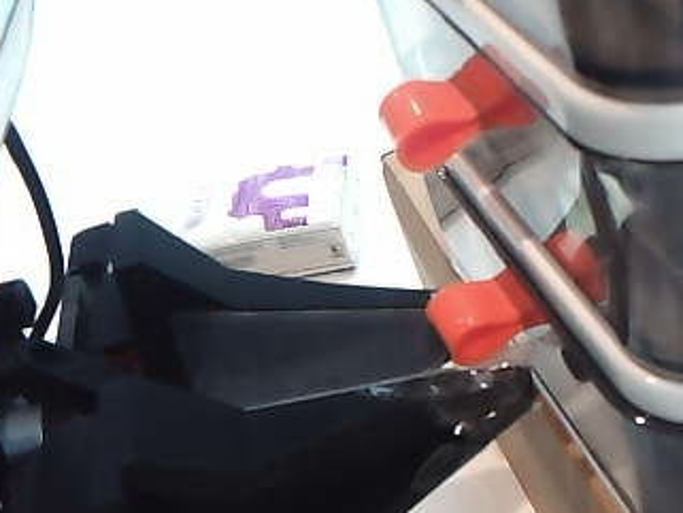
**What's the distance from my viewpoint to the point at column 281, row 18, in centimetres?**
Roughly 63.5cm from the viewpoint.

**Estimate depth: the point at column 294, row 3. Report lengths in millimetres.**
I'd estimate 647mm.

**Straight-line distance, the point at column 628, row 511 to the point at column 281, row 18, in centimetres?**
Looks like 50.2cm.

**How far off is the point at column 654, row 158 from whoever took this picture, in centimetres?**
That's 11.2cm.

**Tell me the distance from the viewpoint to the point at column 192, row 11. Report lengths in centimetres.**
Its depth is about 68.3cm.

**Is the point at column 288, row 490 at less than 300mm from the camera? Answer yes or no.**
yes

